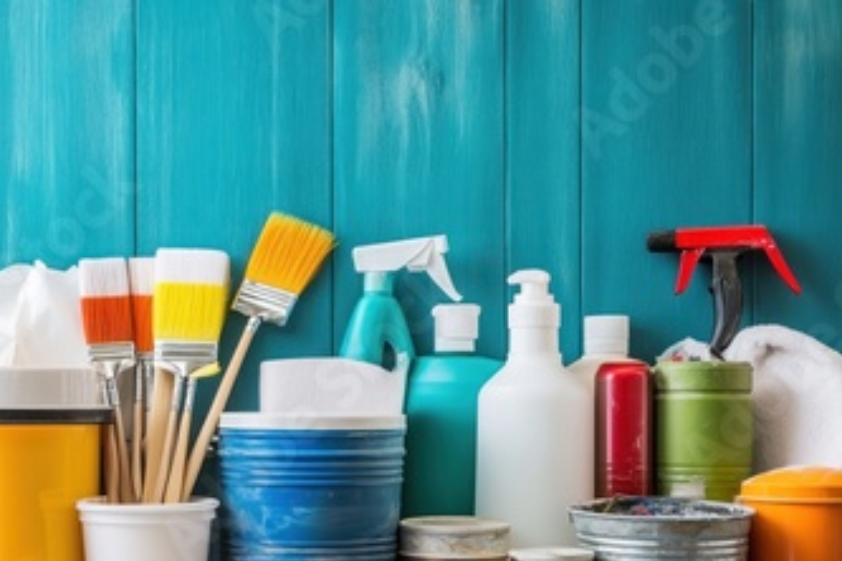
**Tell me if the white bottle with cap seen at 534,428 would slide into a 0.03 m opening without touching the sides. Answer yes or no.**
No.

